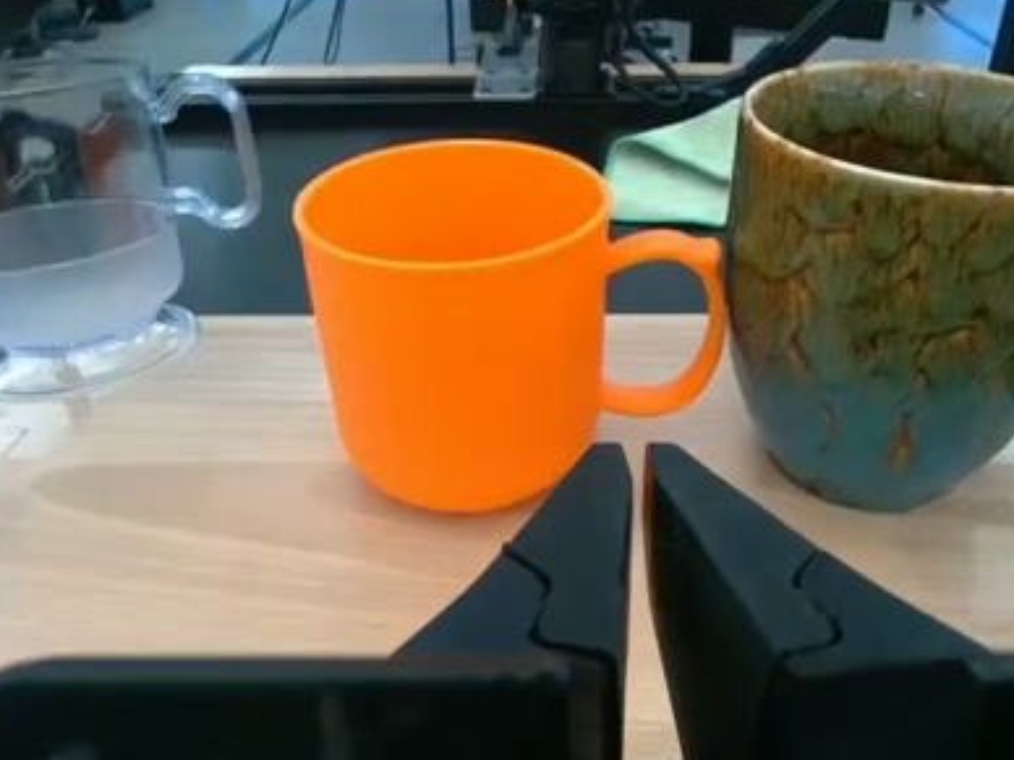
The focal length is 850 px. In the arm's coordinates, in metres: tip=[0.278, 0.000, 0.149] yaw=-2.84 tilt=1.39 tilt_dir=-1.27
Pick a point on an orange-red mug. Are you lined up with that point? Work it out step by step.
Orange-red mug: at (453, 319)
Spot straight below the gripper: below the picture
Offset right in the picture ≈ -0.036 m
Offset up in the picture ≈ 0.091 m
Picture right, in the arm's axes = (cos(yaw), sin(yaw)) = (cos(-2.84), sin(-2.84)) = (-0.955, -0.297)
Picture up, in the arm's axes = (-sin(yaw), cos(yaw)) = (0.297, -0.955)
Move = offset right × picture right + offset up × picture up = -0.036 × (-0.955, -0.297) + 0.091 × (0.297, -0.955) = (0.061, -0.076) m
New position = tip + move = (0.278, 0.000) + (0.061, -0.076) = (0.339, -0.076) m
Distance to move = √(0.061² + (-0.076)²) = 0.097 m
Lined up (within 0.02 m)? 0.097 ≥ 0.02, so no
